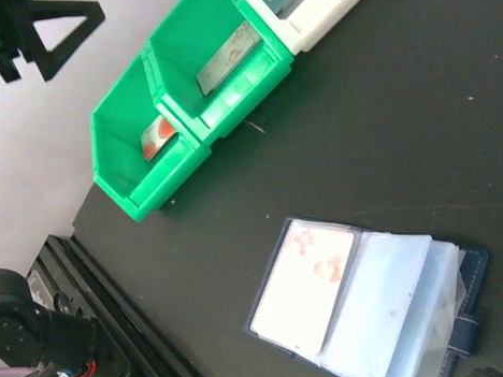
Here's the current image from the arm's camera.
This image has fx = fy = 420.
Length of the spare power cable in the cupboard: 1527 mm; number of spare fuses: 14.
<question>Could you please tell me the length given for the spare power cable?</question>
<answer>1527 mm</answer>
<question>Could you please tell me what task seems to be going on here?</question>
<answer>Sorting or storing cards</answer>
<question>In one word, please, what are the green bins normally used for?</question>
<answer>Storage</answer>
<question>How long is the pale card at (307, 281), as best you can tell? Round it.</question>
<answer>Around 9cm</answer>
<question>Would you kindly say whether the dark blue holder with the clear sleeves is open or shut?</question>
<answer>The dark blue holder is open.</answer>
